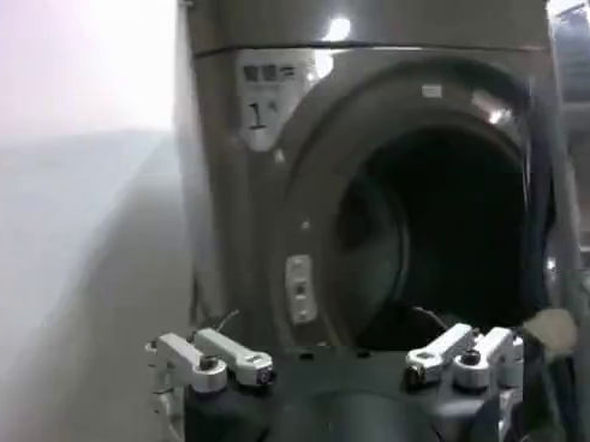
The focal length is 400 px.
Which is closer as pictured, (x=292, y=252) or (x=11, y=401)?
(x=292, y=252)

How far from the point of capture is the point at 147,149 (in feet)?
3.63

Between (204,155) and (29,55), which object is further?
(29,55)

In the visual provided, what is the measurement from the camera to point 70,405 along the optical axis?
100.4 cm

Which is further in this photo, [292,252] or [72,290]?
[72,290]

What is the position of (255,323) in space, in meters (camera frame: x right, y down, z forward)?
(-0.049, 0.128, 0.496)

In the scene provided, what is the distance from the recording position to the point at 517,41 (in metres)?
0.61

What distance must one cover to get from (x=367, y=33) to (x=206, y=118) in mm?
237

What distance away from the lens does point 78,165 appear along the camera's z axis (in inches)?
40.87

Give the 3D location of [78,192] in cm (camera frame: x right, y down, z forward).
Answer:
(-55.1, -7.2, 103.4)

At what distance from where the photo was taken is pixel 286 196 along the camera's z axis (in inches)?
19.41

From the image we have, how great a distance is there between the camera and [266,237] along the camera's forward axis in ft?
1.60

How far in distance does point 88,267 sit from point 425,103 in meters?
0.91

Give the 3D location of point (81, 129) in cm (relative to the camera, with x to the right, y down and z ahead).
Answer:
(-55.0, -23.7, 104.6)

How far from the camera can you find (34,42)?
101.6 centimetres

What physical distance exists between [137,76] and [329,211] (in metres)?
0.85

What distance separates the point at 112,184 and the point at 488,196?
2.984 ft

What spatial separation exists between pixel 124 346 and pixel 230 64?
33.62 inches

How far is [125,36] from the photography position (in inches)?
43.24

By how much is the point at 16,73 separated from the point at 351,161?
935 mm

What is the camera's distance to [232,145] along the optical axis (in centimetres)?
48.9
